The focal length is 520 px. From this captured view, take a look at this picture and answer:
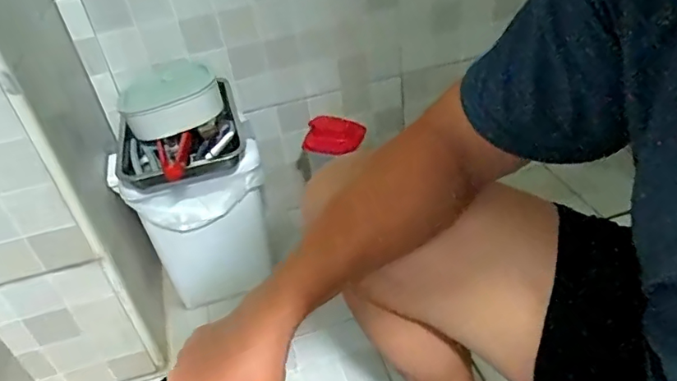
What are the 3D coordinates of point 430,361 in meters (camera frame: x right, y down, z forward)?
(0.108, 0.200, 0.607)

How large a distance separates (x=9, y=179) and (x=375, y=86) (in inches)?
32.21

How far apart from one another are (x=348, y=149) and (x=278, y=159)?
0.613 ft

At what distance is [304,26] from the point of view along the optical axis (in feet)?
3.719

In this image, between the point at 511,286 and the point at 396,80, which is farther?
the point at 396,80

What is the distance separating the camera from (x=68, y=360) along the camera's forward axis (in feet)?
2.930

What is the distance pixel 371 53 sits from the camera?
1239 mm

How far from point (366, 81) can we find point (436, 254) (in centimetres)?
83.8

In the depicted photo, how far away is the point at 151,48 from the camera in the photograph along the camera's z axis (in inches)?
42.56

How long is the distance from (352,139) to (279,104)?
191 millimetres

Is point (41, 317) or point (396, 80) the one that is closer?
point (41, 317)

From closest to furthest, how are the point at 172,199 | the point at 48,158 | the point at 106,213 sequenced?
the point at 48,158, the point at 172,199, the point at 106,213

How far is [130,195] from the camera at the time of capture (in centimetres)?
87.8

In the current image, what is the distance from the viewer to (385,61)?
4.141 ft

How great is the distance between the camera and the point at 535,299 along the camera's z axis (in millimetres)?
467

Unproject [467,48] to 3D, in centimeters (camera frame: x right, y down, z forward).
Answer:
(32.7, -36.2, 132.3)

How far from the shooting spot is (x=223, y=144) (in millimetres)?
855

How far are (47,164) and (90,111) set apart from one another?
475 millimetres

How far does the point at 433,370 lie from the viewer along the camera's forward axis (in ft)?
2.003

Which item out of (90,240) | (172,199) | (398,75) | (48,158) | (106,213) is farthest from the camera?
(398,75)

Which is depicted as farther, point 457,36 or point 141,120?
point 457,36

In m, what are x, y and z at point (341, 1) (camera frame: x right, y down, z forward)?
(0.006, -0.417, 1.148)

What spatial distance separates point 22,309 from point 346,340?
1.725 feet
